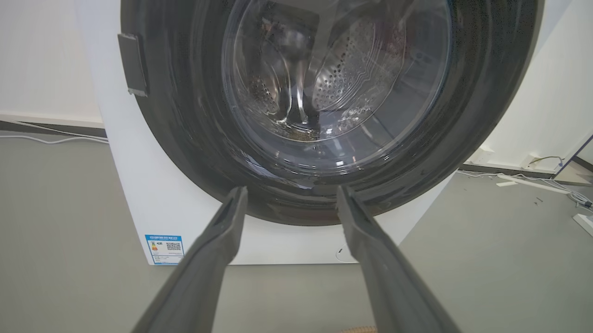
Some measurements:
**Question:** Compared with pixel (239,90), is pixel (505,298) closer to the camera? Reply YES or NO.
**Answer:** NO.

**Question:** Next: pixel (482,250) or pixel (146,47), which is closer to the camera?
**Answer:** Pixel (146,47).

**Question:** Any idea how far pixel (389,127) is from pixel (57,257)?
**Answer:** Approx. 73 cm.

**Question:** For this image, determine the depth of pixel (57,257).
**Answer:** Approx. 46 cm.

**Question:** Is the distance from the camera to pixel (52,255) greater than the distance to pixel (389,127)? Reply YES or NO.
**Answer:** YES.

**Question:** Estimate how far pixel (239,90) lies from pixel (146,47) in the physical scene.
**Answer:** Approx. 11 cm.

